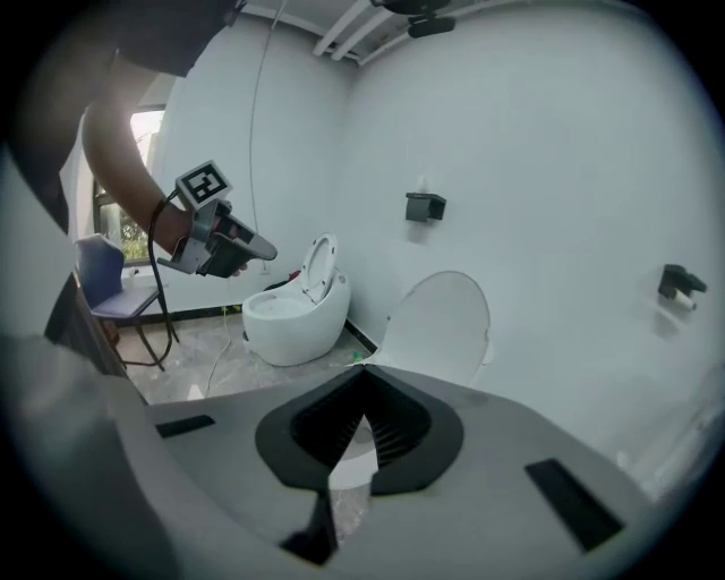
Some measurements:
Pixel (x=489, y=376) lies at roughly 0.62 metres from the camera.
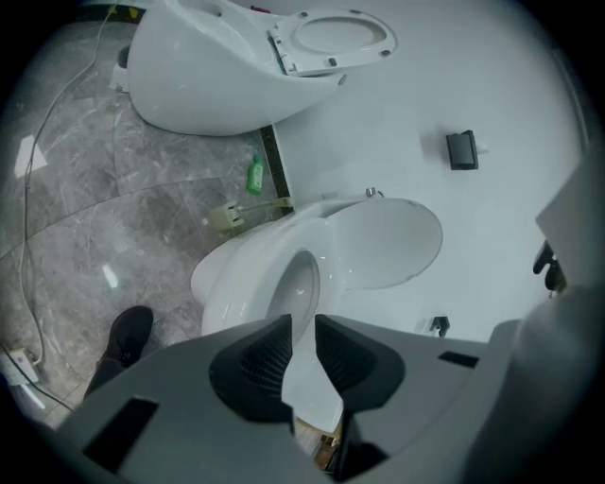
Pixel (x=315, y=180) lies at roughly 0.79 metres from the camera.
